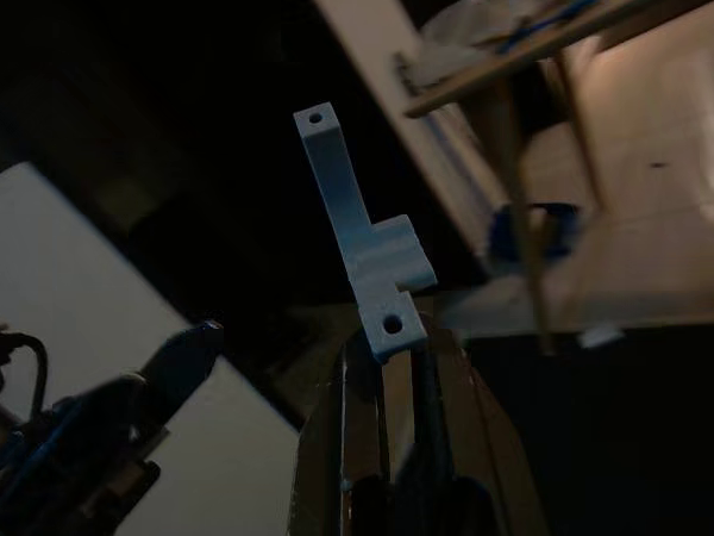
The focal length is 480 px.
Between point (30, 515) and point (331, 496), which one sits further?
point (30, 515)

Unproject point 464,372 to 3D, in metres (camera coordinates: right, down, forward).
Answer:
(0.019, 0.019, 0.087)

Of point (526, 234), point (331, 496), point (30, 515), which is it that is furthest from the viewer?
point (526, 234)

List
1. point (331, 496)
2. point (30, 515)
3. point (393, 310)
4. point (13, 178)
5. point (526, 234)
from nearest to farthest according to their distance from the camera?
point (331, 496), point (393, 310), point (30, 515), point (13, 178), point (526, 234)

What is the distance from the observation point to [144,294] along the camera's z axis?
0.932m

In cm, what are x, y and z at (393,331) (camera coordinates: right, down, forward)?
(0.7, 1.2, 9.3)

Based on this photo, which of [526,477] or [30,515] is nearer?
[526,477]

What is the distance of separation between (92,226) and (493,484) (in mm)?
977

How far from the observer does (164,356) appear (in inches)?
8.78

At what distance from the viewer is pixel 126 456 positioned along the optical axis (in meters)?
0.220

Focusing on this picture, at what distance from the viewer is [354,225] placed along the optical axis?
11.7 centimetres

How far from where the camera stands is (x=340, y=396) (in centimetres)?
8.4

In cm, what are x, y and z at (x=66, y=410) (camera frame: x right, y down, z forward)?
(-12.8, 6.2, 21.2)

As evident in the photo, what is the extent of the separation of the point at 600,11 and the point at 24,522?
0.946 m

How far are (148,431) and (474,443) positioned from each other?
0.656ft

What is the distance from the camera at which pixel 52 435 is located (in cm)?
20.3

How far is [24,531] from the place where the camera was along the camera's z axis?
19.5cm

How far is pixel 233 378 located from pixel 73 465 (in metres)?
0.844

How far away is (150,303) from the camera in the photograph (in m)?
0.938

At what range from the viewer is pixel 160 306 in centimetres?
94.8

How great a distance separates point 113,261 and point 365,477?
95.5cm

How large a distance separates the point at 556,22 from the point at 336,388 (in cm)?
97.7

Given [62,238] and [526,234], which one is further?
[526,234]
